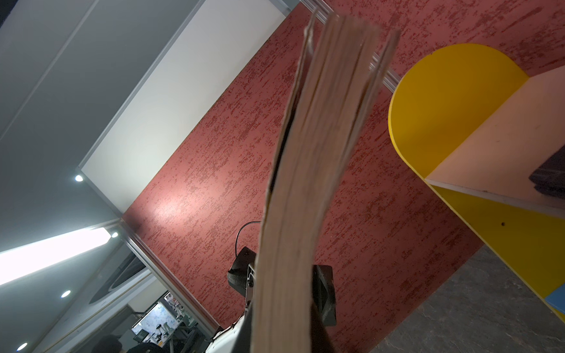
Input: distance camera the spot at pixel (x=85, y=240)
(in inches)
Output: 26 inches
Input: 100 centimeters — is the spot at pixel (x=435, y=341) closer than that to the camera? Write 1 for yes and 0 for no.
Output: 1
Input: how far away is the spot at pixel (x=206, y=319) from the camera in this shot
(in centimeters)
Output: 79 centimeters
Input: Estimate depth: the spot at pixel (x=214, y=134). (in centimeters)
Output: 78 centimeters
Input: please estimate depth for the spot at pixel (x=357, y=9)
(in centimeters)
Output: 61 centimeters
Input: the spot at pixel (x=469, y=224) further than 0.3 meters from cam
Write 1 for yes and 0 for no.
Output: 1
